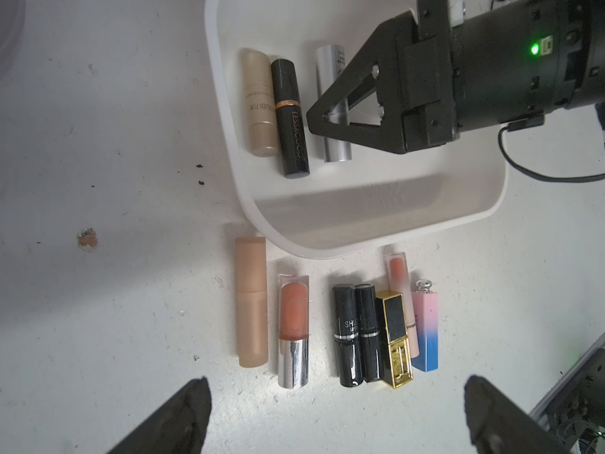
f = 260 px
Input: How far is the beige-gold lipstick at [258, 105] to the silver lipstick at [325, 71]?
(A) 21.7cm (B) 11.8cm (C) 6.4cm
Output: C
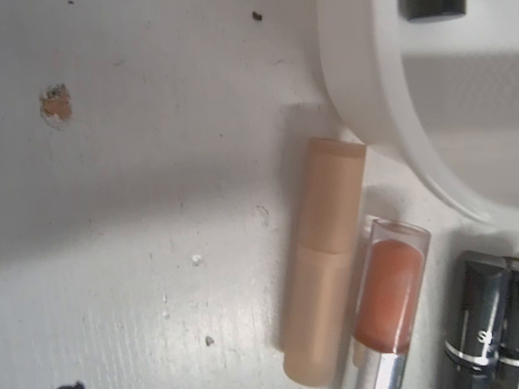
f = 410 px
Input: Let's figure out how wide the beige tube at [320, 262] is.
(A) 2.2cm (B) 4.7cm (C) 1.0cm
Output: A
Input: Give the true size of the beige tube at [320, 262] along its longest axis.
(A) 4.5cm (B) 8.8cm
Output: B
